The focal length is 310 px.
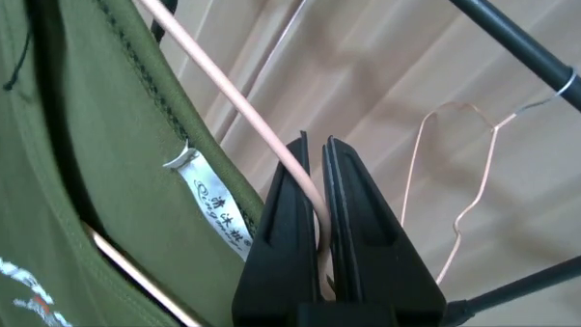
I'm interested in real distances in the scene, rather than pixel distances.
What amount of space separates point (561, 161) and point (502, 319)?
16.28 inches

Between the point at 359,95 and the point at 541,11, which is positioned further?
the point at 359,95

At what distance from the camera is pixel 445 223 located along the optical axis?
2.147 feet

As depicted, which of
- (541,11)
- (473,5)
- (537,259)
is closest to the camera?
(473,5)

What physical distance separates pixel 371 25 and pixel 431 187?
0.340m

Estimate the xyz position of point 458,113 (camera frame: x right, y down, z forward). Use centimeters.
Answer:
(29.7, -8.9, 54.1)

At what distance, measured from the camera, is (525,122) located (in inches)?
19.66

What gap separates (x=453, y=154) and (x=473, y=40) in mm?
204

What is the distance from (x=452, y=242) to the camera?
667 mm

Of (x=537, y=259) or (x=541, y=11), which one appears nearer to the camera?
(x=541, y=11)

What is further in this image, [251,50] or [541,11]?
[251,50]

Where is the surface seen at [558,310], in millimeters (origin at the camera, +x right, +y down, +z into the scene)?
(550, 301, 621)

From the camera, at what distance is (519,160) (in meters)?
0.529

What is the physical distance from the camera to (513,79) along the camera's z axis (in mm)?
479

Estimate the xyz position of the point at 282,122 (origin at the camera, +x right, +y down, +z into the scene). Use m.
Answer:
(-0.019, -0.097, 0.731)

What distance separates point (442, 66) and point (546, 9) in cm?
14.9

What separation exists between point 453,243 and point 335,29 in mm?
511

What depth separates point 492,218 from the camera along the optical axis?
0.600m

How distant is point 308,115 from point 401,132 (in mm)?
202

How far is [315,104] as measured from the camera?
0.669m

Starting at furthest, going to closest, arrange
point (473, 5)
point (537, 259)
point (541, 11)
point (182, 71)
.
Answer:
point (182, 71), point (537, 259), point (541, 11), point (473, 5)

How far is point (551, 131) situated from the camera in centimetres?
48.7

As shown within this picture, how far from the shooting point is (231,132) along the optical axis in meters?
0.834
